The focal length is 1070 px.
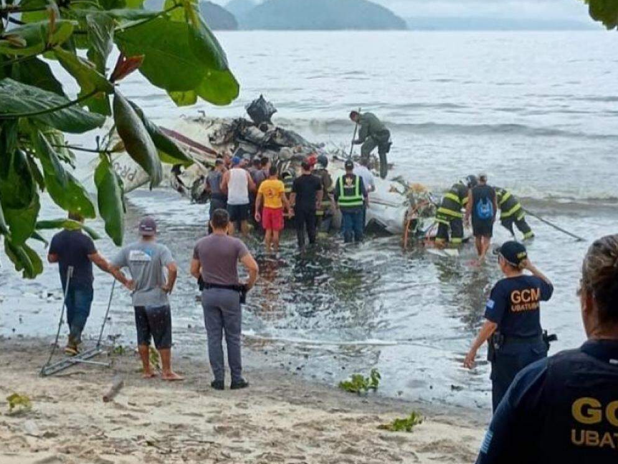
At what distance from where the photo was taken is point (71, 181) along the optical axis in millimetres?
2811

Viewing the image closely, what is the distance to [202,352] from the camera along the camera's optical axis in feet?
38.4

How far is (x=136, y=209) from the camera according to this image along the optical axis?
2487cm

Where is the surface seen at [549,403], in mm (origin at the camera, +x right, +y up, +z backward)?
(575, -409, -2562)

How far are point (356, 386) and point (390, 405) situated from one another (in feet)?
1.70

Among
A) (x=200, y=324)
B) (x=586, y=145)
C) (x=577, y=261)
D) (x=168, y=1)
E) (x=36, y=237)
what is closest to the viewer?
(x=168, y=1)

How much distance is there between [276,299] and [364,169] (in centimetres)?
586

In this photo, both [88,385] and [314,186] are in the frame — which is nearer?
[88,385]

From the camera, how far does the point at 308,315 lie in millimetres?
13654

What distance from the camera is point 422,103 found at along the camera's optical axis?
61.3 metres

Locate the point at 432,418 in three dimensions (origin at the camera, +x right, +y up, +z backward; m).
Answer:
(1.06, -1.60, -9.18)

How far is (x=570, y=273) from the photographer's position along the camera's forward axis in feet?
55.6

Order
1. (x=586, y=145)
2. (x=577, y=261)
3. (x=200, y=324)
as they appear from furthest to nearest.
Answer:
1. (x=586, y=145)
2. (x=577, y=261)
3. (x=200, y=324)

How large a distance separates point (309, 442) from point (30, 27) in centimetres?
587

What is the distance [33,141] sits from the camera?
242cm

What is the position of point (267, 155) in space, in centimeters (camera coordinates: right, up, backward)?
(-86, 159, -2218)

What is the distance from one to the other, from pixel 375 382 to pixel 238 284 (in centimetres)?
172

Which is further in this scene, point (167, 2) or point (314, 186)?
point (314, 186)

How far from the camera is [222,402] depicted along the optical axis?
896cm

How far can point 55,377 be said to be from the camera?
9.87 m

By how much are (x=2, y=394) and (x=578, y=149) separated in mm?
33494

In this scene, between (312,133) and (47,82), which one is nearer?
(47,82)

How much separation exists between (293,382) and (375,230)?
32.4 ft
